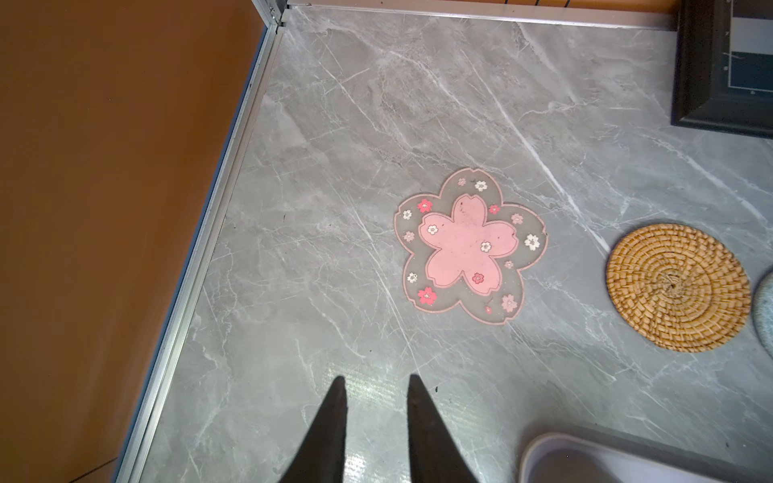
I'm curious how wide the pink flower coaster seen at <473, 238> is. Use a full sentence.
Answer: The real width of the pink flower coaster seen at <473, 238> is roughly 5.9 inches.
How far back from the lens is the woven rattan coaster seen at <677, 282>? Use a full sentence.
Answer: The distance from the camera to the woven rattan coaster seen at <677, 282> comes out to 9.7 inches.
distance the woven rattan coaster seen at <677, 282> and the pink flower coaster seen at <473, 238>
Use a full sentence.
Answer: As the crow flies, the woven rattan coaster seen at <677, 282> to the pink flower coaster seen at <473, 238> is 7.1 inches.
